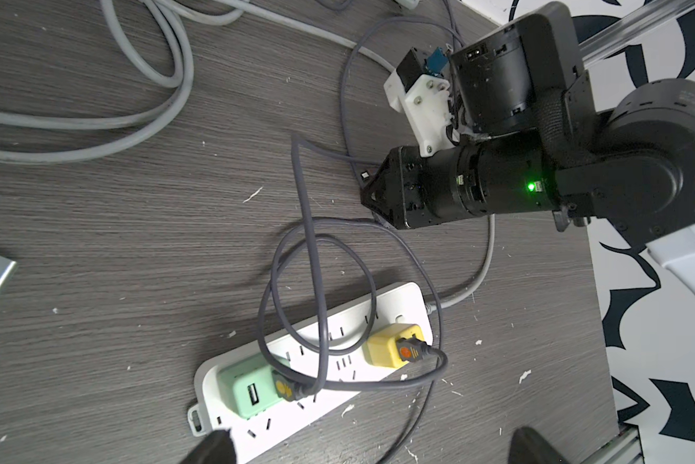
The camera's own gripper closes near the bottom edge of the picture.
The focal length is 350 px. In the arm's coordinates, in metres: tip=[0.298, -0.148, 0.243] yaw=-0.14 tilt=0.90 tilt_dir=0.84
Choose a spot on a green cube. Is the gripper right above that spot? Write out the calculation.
Green cube: at (248, 393)
Where the gripper would land: (207, 385)
Offset right in the image ≈ 0.017 m
Offset up in the image ≈ -0.003 m
Image right, in the arm's axes = (cos(yaw), sin(yaw)) = (cos(-0.14), sin(-0.14)) = (0.990, -0.140)
Image up, in the arm's axes = (-sin(yaw), cos(yaw)) = (0.140, 0.990)
Move = offset right * image right + offset up * image up = 0.017 * (0.990, -0.140) + (-0.003) * (0.140, 0.990) = (0.016, -0.005) m
Target = tip + move = (0.298, -0.148) + (0.016, -0.005) = (0.314, -0.153) m
Distance to move = sqrt(0.016^2 + (-0.005)^2) = 0.017 m
Lined up (within 0.02 m)? 0.017 < 0.02, so yes
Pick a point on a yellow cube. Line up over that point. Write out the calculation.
Yellow cube: at (389, 353)
Where the gripper would land: (207, 385)
Offset right in the image ≈ 0.135 m
Offset up in the image ≈ 0.019 m
Image right, in the arm's axes = (cos(yaw), sin(yaw)) = (cos(-0.14), sin(-0.14)) = (0.990, -0.140)
Image up, in the arm's axes = (-sin(yaw), cos(yaw)) = (0.140, 0.990)
Move = offset right * image right + offset up * image up = 0.135 * (0.990, -0.140) + 0.019 * (0.140, 0.990) = (0.136, 0.000) m
Target = tip + move = (0.298, -0.148) + (0.136, 0.000) = (0.434, -0.148) m
Distance to move = sqrt(0.136^2 + 0.000^2) = 0.136 m
Lined up before the move (within 0.02 m)? 0.136 >= 0.02, so no
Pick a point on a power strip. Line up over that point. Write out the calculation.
Power strip: at (398, 298)
Where the gripper would land: (207, 385)
Offset right in the image ≈ 0.178 m
Offset up in the image ≈ 0.070 m
Image right, in the arm's axes = (cos(yaw), sin(yaw)) = (cos(-0.14), sin(-0.14)) = (0.990, -0.140)
Image up, in the arm's axes = (-sin(yaw), cos(yaw)) = (0.140, 0.990)
Move = offset right * image right + offset up * image up = 0.178 * (0.990, -0.140) + 0.070 * (0.140, 0.990) = (0.186, 0.044) m
Target = tip + move = (0.298, -0.148) + (0.186, 0.044) = (0.484, -0.104) m
Distance to move = sqrt(0.186^2 + 0.044^2) = 0.191 m
Lined up before the move (within 0.02 m)? 0.191 >= 0.02, so no
